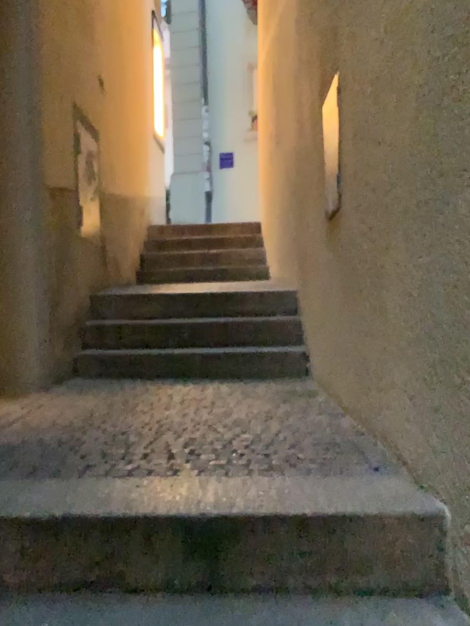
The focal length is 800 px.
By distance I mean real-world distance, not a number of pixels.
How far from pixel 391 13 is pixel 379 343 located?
35.4 inches

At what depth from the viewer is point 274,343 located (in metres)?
4.85

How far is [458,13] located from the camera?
160 cm

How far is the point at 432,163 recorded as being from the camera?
1.78 meters

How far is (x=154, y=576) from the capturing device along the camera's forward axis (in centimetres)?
163

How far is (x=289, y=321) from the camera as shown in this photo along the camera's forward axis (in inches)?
195

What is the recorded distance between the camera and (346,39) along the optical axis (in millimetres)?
2968

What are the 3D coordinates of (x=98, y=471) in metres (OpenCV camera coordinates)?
(-0.36, 0.42, 2.11)

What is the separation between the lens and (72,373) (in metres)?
4.51

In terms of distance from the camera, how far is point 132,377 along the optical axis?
4480 millimetres

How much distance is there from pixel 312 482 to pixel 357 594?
1.29ft

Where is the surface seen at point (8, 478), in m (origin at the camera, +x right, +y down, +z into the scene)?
(-0.58, 0.43, 2.02)

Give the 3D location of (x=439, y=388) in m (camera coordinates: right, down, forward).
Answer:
(0.43, 0.16, 1.72)

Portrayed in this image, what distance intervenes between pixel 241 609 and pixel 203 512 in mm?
222

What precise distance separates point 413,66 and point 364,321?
3.09 ft

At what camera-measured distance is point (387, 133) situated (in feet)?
7.39
